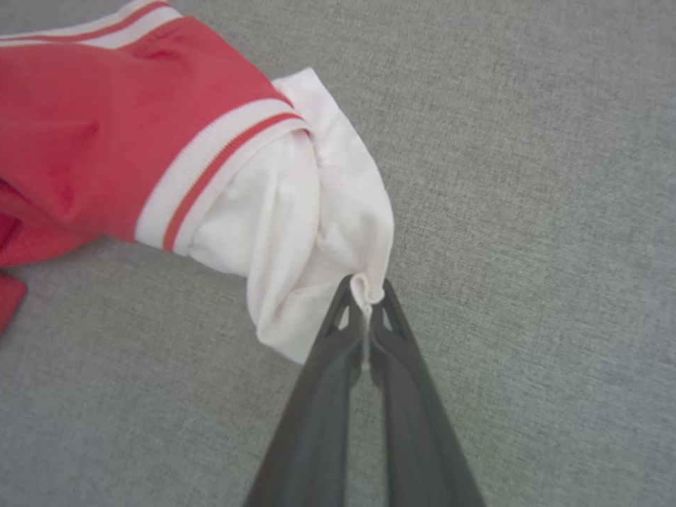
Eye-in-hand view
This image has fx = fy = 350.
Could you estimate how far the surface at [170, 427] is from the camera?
13.2 centimetres.
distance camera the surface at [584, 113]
13.5 centimetres.
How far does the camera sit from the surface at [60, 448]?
13.8 centimetres.
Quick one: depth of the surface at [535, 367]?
11.7 centimetres.
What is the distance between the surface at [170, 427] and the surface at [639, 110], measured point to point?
22.5 centimetres.
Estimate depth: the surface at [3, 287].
14.4 centimetres.
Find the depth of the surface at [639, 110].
13.4 centimetres.
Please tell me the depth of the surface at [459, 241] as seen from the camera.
12.8 centimetres.
